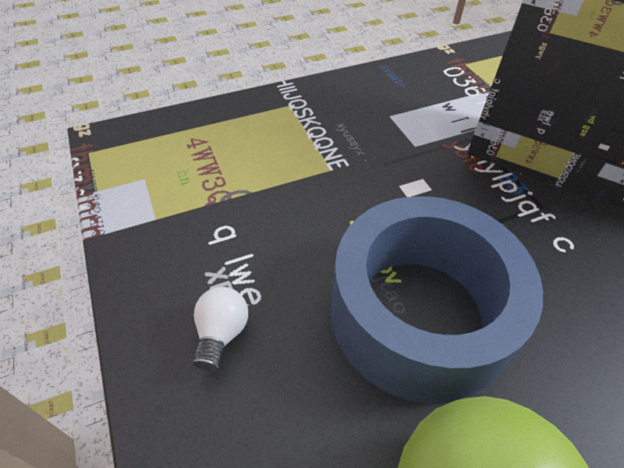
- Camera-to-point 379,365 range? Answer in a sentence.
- Point 379,365 sits about 23.6 centimeters away.
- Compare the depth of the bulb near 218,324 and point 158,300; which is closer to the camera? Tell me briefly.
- The bulb near 218,324.
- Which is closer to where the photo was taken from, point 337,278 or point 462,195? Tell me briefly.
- Looks like point 337,278.
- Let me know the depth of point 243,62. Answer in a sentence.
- The depth is 165.2 centimeters.
